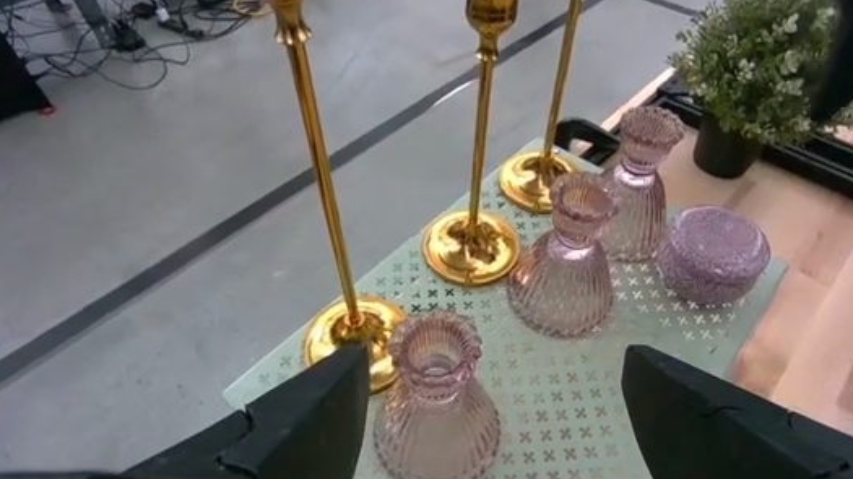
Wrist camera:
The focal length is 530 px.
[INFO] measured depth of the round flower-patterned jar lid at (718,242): 323 millimeters.
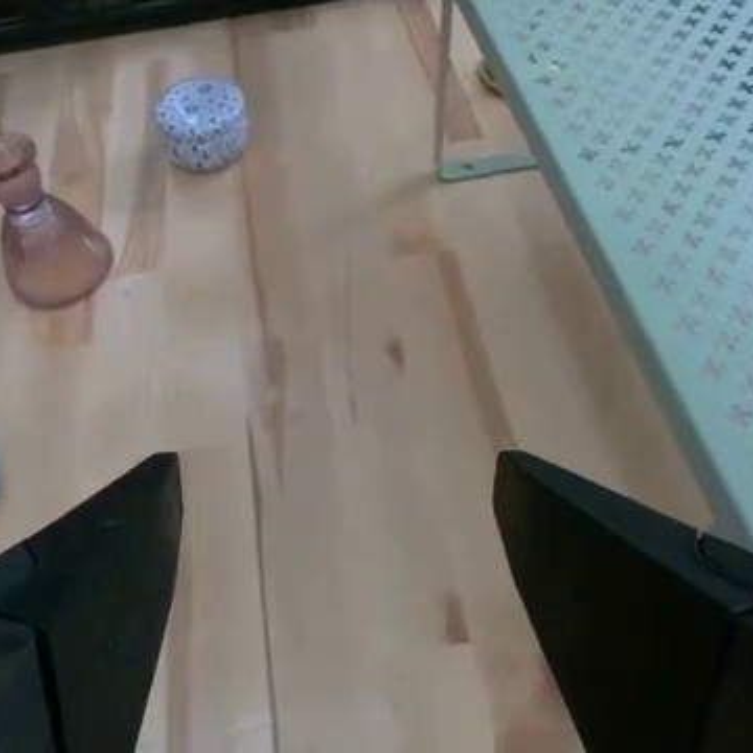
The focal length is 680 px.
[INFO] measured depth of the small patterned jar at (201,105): 449 millimeters.
